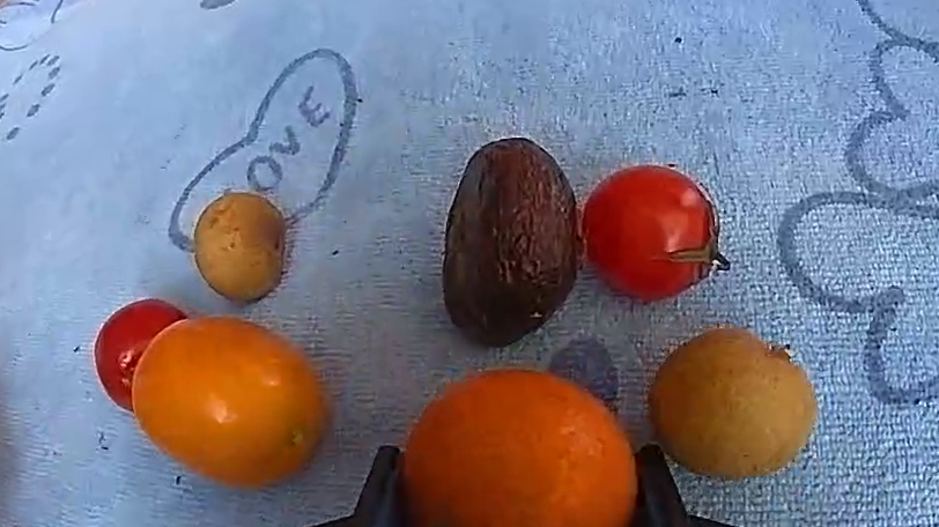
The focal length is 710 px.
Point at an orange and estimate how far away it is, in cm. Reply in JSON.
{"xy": [230, 398], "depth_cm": 12.6}
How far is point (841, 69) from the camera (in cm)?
16.5
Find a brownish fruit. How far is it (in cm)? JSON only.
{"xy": [733, 403], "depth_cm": 10.8}
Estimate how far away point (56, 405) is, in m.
0.174
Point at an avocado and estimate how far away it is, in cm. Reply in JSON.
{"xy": [511, 242], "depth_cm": 12.8}
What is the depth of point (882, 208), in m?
0.141
